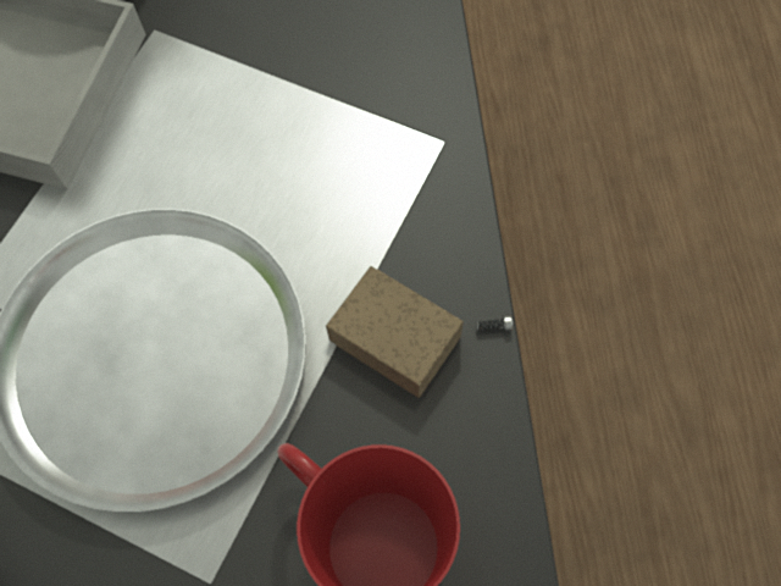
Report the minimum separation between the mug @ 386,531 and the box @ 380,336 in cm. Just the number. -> 6.9
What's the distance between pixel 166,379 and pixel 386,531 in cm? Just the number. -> 19.9
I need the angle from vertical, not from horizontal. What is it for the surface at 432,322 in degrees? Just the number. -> 90
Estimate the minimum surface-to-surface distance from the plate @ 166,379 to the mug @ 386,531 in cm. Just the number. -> 2.8
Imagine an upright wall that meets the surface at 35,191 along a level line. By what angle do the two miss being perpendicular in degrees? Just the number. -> 4
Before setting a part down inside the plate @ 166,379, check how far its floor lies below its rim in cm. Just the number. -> 1.7
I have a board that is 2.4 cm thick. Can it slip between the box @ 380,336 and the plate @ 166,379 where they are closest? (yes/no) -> No
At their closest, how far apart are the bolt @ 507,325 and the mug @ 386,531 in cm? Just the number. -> 13.4
